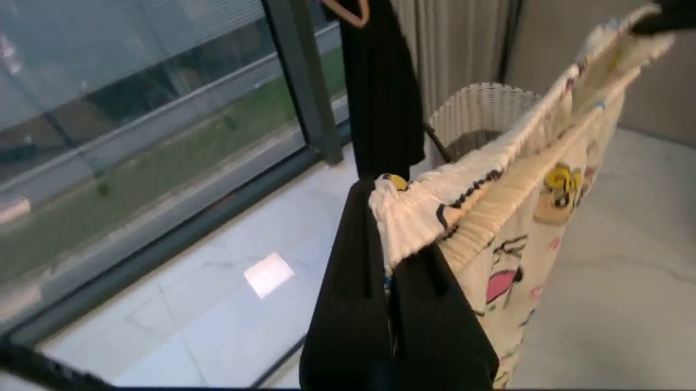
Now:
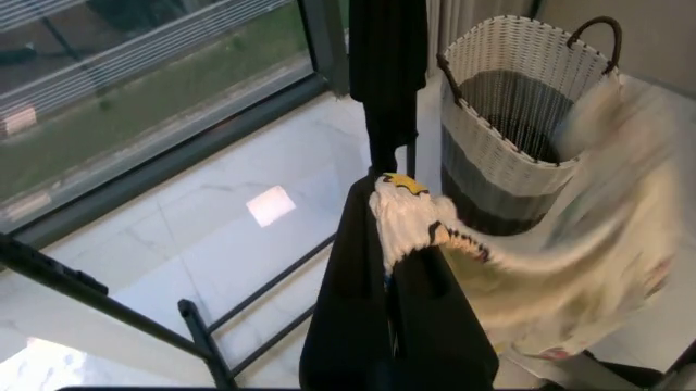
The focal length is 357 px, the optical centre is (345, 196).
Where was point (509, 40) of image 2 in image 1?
[487, 104]
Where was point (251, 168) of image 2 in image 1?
[247, 239]
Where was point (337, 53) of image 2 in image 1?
[326, 123]
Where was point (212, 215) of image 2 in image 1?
[210, 291]
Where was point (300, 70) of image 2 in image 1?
[290, 139]
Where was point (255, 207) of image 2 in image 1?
[252, 277]
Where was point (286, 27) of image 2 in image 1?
[274, 102]
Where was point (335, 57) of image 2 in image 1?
[322, 125]
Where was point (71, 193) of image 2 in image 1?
[61, 280]
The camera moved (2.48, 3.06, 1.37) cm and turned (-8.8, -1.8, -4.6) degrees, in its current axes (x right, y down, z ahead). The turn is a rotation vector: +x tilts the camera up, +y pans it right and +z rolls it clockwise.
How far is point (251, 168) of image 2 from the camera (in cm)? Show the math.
Same point in image 1: (247, 239)
Lens distortion: small
Without the rotation = (247, 239) rotated by (8.8, 1.8, 4.6) degrees = (259, 176)
Disparity in x = 259 - 251 = 8 px, too small to triangulate
Depth by eye ~ 130.2 cm
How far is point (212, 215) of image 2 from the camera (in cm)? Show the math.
Same point in image 1: (210, 291)
Lens distortion: small
Without the rotation = (210, 291) rotated by (8.8, 1.8, 4.6) degrees = (221, 223)
Disparity in x = 221 - 212 = 9 px, too small to triangulate
Depth by eye ~ 119.8 cm
